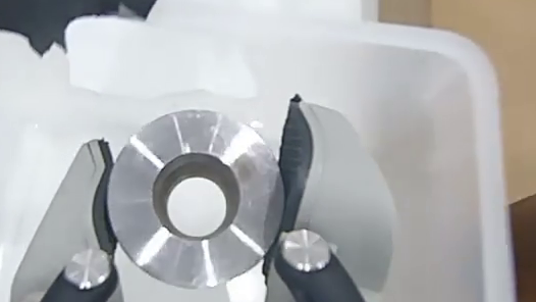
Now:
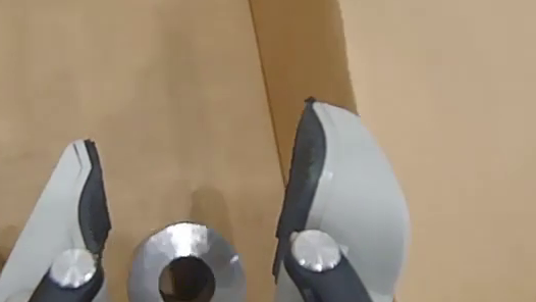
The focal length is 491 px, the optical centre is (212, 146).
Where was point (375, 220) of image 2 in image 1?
moved
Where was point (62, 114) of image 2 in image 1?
out of view
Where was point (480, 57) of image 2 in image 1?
out of view
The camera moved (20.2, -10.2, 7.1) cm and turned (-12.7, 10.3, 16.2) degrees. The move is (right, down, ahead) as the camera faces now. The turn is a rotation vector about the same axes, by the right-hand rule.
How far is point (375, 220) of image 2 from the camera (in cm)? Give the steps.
In image 1: it moved, so can't triangulate
Estimated depth ≈ 9.9 cm
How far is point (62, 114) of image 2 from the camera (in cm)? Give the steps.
In image 1: out of view, so can't triangulate
Estimated depth ≈ 20.8 cm
